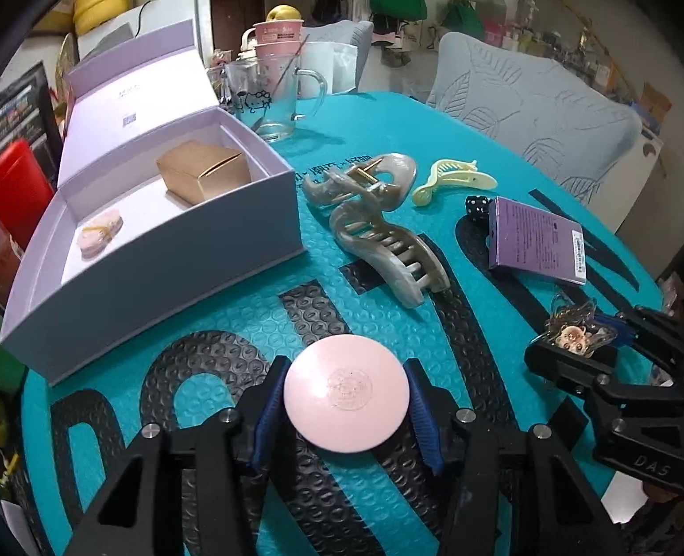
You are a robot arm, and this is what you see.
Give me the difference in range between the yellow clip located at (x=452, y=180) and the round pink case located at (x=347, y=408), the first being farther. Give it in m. Approximately 0.132 metres
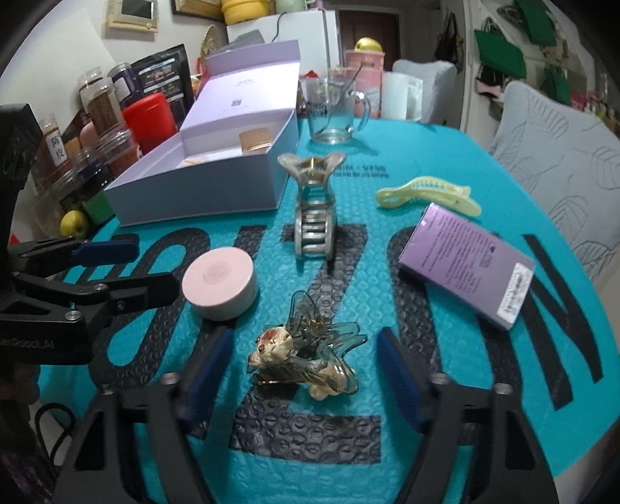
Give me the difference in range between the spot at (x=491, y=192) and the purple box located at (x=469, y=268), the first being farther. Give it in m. Approximately 0.098 metres
